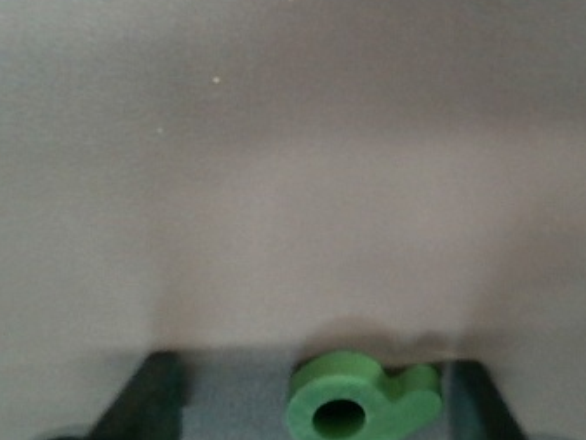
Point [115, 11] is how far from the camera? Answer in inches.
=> about 5.0 in
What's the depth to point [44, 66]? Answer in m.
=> about 0.133 m
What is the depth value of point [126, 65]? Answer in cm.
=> about 13.0 cm
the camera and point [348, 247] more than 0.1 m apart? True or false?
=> true
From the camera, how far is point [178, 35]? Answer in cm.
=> about 12.6 cm
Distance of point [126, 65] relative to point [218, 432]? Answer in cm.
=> about 8.8 cm
